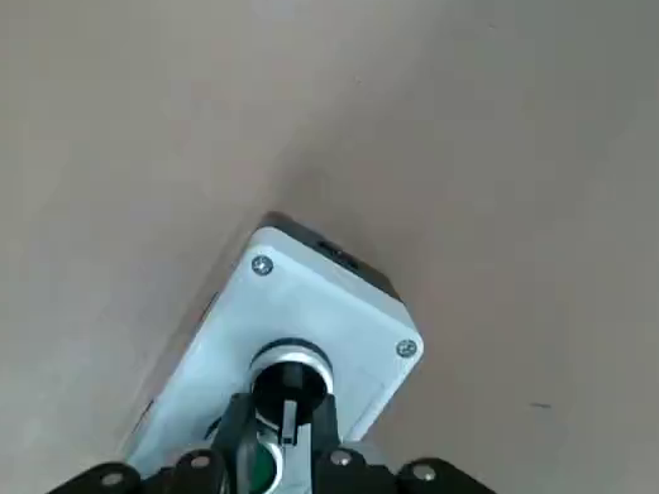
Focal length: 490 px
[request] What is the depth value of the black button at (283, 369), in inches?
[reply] 6.2in.
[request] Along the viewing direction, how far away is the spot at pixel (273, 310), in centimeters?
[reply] 16.1cm.
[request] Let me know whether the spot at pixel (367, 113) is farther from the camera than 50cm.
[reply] No.
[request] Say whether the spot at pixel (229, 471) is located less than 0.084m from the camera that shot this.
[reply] No.
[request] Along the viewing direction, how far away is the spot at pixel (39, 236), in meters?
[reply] 0.218m.
